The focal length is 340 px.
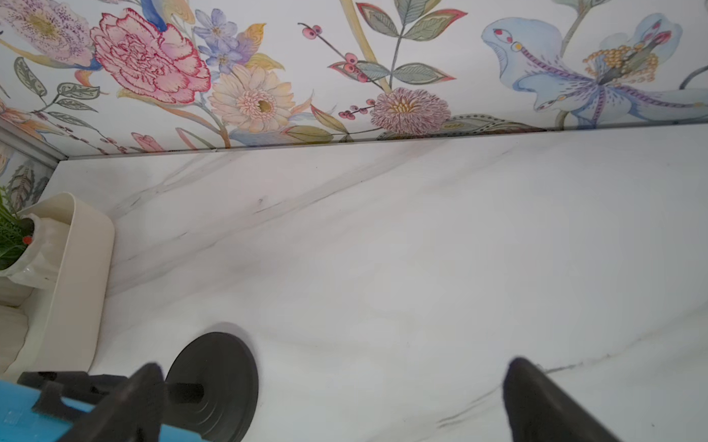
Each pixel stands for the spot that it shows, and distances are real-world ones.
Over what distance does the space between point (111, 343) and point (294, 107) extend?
1.209 ft

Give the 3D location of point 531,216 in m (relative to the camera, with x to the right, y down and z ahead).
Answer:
(0.168, -0.005, 0.336)

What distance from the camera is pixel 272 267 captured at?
40.2cm

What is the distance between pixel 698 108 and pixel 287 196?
0.420 metres

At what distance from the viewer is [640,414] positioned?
0.267m

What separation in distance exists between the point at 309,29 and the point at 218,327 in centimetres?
31.7

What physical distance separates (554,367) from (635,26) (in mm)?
254

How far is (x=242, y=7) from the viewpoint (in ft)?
0.957

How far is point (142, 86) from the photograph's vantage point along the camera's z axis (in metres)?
0.412

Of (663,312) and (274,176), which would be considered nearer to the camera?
(663,312)

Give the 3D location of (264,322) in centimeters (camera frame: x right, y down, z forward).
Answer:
(-10.0, 10.3, 37.8)

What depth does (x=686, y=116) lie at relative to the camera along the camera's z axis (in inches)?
13.29

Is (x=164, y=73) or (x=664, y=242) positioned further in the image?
(x=164, y=73)

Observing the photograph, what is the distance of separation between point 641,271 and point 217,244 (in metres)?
0.436

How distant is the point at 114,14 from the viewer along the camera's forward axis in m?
0.317

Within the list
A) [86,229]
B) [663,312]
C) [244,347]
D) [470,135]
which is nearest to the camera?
[663,312]

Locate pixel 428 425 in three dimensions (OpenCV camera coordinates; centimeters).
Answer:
(6.1, 15.7, 30.1)

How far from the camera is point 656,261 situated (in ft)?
0.972

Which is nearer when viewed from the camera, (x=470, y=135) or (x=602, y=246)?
(x=602, y=246)

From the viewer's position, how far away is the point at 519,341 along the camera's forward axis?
0.997ft

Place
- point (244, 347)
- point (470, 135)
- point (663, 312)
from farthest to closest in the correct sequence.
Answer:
point (470, 135), point (244, 347), point (663, 312)

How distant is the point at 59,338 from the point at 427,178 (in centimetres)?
45.8

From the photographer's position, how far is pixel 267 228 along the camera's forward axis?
424mm
